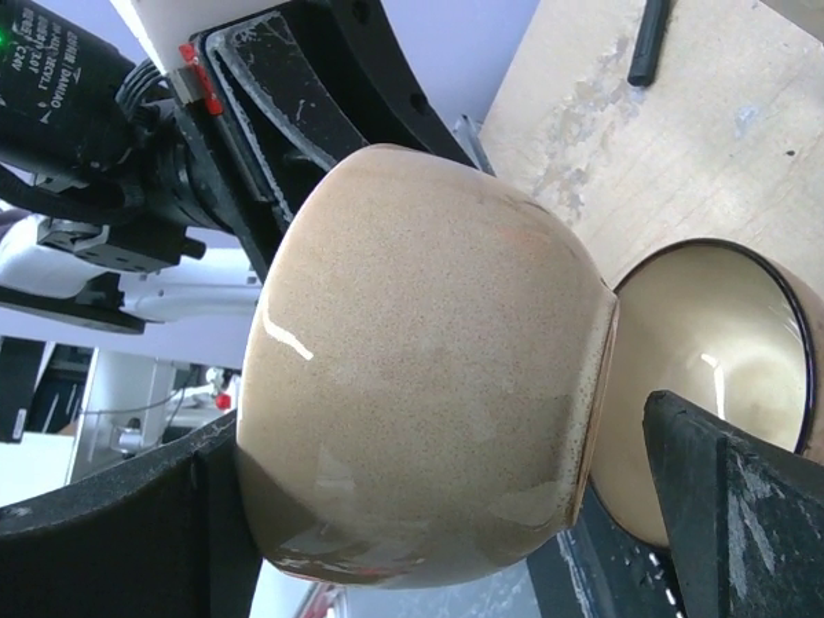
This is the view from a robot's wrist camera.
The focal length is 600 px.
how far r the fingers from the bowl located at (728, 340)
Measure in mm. 195
